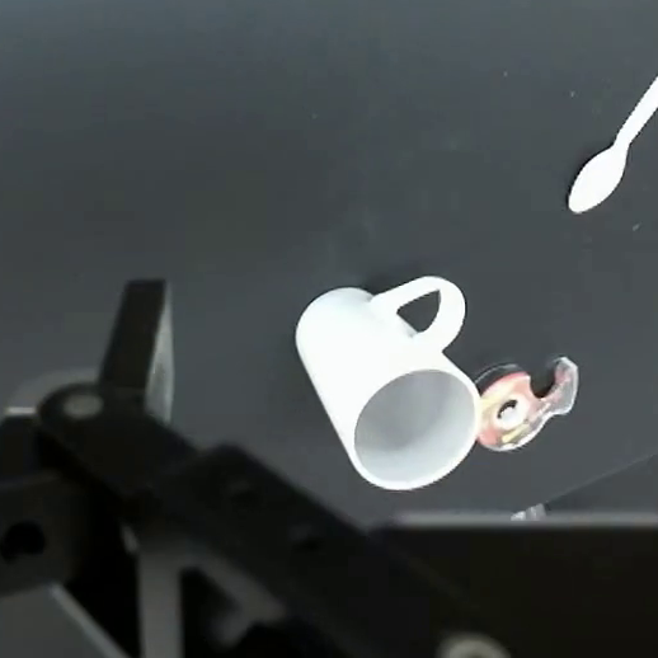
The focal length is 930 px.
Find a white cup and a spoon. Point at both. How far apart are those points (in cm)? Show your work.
White cup: pixel (395, 431), depth ≈ 59.7 cm
Spoon: pixel (598, 177), depth ≈ 68.1 cm
Difference across the image ≈ 23.1 cm
Depth difference = 68.1 − 59.7 = 8.4 cm
Straight-line distance = √(difference across the image² + depth difference²) = √(23.1² + 8.4²) = 24.6 cm
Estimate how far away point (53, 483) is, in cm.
11.1
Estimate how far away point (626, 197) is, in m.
0.69
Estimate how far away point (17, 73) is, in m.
0.56
